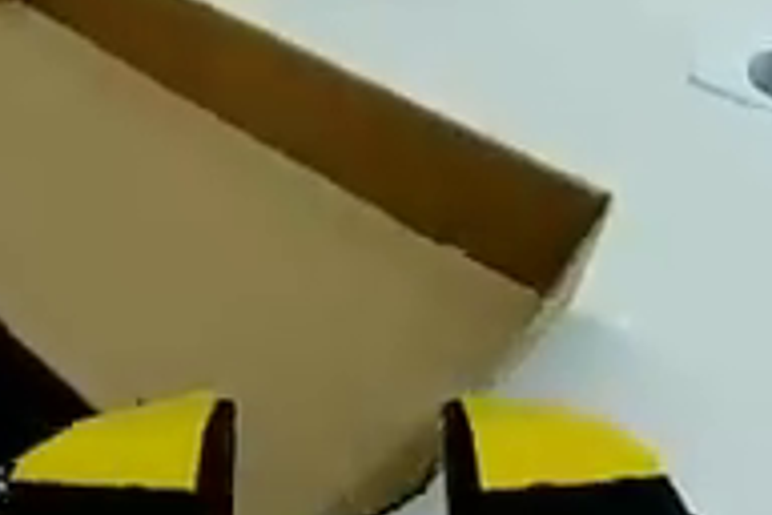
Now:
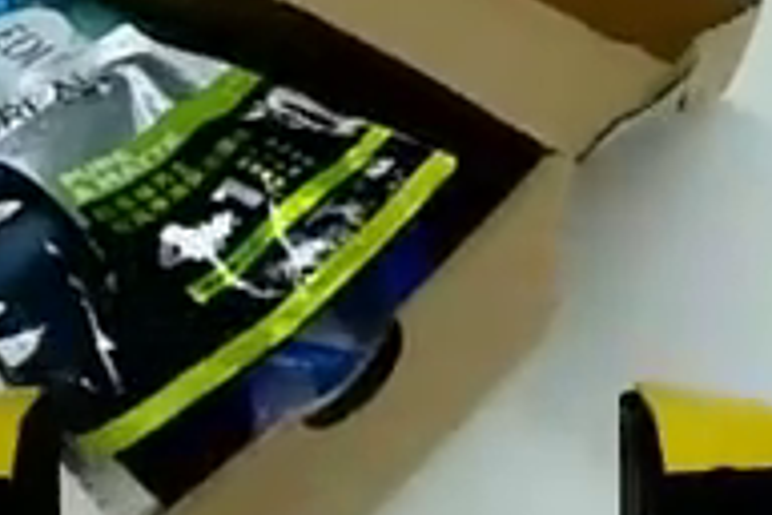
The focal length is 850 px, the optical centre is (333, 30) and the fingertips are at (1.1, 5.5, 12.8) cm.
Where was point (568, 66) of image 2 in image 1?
[388, 300]
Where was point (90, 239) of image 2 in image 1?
out of view
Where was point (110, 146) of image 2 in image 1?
out of view
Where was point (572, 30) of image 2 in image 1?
[385, 230]
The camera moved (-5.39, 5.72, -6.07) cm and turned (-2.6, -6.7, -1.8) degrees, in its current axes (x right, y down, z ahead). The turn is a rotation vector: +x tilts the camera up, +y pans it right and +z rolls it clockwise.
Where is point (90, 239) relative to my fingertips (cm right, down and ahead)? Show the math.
Match in image 1: out of view, so can't triangulate
Depth by eye: about 21.4 cm
Right of the camera: about -6.5 cm
Down from the camera: about 5.6 cm
From the fingertips = (right, down, depth) - fingertips = (-6.5, 5.6, 21.4) - (1.1, 5.5, 12.8) = (-7.6, 0.1, 8.6) cm
Between the fingers? no
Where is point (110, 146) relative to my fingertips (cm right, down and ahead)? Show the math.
Match in image 1: out of view, so can't triangulate
Depth by eye: about 25.1 cm
Right of the camera: about -6.8 cm
Down from the camera: about 3.6 cm
From the fingertips = (right, down, depth) - fingertips = (-6.8, 3.6, 25.1) - (1.1, 5.5, 12.8) = (-7.9, -1.9, 12.3) cm
Between the fingers? no
